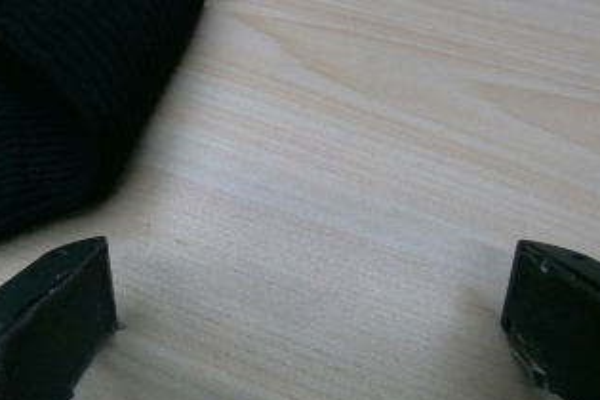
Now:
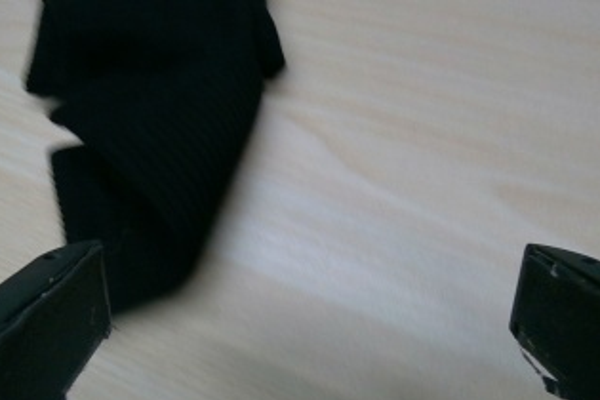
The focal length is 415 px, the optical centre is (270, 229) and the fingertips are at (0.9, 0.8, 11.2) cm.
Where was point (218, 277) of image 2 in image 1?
[145, 189]
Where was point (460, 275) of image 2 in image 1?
[444, 179]
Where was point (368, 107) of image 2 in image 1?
[331, 7]
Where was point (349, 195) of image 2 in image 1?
[310, 97]
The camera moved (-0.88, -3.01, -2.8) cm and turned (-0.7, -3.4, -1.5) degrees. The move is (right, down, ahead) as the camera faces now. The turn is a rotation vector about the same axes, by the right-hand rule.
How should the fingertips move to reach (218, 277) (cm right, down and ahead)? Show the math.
In image 1: (145, 189)
Lens distortion: small
Without the rotation = (145, 189) rotated by (0.7, 3.4, 1.5) degrees = (172, 182)
Shift in y = 182 - 277 = -95 px
Pixels from centre = 182 - 229 = -47 px
Depth = (focal length * move down - pixels from centre * move ahead) / shift = (415 * (-3.01) - (-47) * (-2.8)) / (-95) = (-1249.15 - 131.6) / (-95) = -1380.75 / (-95) = 14.5 cm
Right of the camera = (x - centre x) * depth / focal length = (218 - 270) * 14.5 / 415 = -1.8 cm
Down from the camera = (y - centre y) * depth / focal length = (277 - 229) * 14.5 / 415 = 1.7 cm
From the fingertips = (right, down, depth) - fingertips = (-1.8, 1.7, 14.5) - (0.9, 0.8, 11.2) = (-2.7, 0.9, 3.3) cm
Would closing now pinch that exact spot? no
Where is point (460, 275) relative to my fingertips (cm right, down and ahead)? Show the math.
In image 1: (444, 179)
Lens distortion: small
Without the rotation = (444, 179) rotated by (0.7, 3.4, 1.5) degrees = (475, 177)
Shift in y = 177 - 275 = -98 px
Pixels from centre = 177 - 229 = -52 px
Depth = (focal length * move down - pixels from centre * move ahead) / shift = (415 * (-3.01) - (-52) * (-2.8)) / (-98) = (-1249.15 - 145.6) / (-98) = -1394.75 / (-98) = 14.2 cm
Right of the camera = (x - centre x) * depth / focal length = (460 - 270) * 14.2 / 415 = 6.5 cm
Down from the camera = (y - centre y) * depth / focal length = (275 - 229) * 14.2 / 415 = 1.6 cm
From the fingertips = (right, down, depth) - fingertips = (6.5, 1.6, 14.2) - (0.9, 0.8, 11.2) = (5.6, 0.8, 3.0) cm
Would closing now pinch that exact spot? no
